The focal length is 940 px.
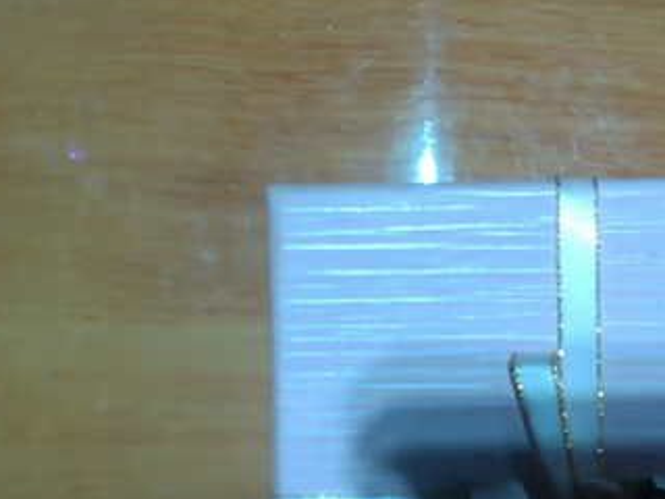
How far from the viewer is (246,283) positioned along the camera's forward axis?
0.296 metres

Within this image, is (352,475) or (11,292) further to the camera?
(11,292)

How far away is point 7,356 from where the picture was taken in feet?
0.991

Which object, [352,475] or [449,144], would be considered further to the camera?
[449,144]

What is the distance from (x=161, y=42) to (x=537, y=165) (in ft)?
0.404

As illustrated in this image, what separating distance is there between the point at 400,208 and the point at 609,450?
71 mm

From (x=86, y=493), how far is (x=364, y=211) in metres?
0.143

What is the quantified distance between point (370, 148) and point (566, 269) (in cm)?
10.0

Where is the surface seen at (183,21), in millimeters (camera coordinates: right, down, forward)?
(-46, -71, 304)

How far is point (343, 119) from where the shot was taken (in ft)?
0.974

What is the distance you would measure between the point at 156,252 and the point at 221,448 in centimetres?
6.4

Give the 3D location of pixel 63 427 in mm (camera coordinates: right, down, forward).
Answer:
(-83, 55, 299)

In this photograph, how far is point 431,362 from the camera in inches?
8.16

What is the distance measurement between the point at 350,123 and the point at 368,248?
0.089 metres

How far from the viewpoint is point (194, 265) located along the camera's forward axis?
29.8 cm

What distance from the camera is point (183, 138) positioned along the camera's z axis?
0.988ft

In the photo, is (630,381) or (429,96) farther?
(429,96)

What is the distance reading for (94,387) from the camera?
0.980ft

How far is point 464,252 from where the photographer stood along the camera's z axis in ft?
0.705

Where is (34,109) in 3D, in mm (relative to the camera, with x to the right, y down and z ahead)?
(-92, -43, 306)

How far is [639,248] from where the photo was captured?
211mm
